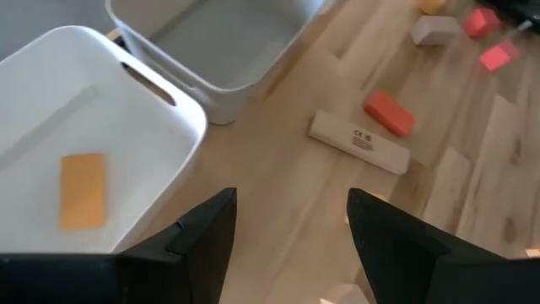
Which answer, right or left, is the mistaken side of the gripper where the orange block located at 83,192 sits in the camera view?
Right.
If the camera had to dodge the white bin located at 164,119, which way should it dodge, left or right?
Right.
